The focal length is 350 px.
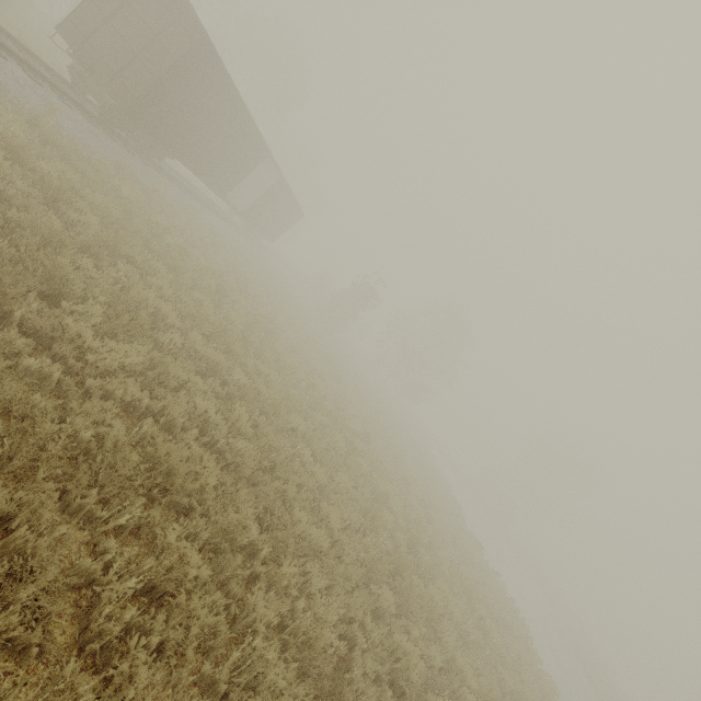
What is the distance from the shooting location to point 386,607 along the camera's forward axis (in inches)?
277

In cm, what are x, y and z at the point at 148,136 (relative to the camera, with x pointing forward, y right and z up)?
(1348, -777, 824)

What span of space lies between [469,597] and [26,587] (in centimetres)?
1320

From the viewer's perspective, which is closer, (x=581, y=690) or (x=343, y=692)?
(x=343, y=692)

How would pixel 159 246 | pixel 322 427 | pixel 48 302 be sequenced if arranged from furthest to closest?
pixel 322 427, pixel 159 246, pixel 48 302

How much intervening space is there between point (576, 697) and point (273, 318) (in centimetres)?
2455

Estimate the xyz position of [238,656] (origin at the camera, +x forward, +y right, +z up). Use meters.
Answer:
(3.84, -1.23, -3.36)

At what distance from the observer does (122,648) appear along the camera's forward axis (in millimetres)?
2842

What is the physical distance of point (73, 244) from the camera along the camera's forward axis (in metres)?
6.46

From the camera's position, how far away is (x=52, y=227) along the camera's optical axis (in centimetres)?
600

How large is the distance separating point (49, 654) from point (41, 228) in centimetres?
565

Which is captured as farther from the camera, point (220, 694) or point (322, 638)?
point (322, 638)

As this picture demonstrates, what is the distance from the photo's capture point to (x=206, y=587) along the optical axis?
4062 millimetres

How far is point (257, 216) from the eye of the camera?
942 inches

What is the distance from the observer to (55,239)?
18.5 feet

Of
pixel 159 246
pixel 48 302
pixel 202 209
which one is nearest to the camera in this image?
pixel 48 302

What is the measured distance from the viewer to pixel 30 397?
405 cm

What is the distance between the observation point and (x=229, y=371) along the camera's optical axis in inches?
310

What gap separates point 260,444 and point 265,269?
21.4 m

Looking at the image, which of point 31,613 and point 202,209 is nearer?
point 31,613
